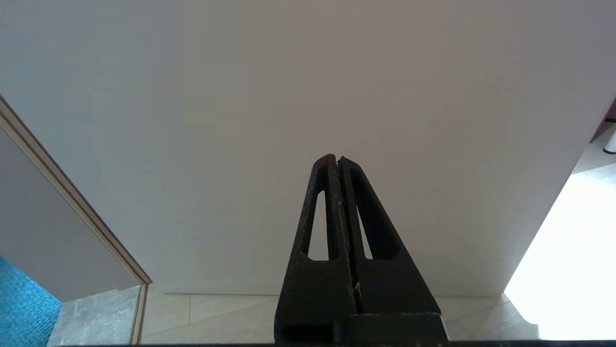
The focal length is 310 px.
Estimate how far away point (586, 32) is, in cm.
39.6
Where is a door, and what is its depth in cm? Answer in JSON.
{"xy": [308, 86], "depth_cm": 46.3}
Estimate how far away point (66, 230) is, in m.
0.728
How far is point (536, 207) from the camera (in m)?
0.603
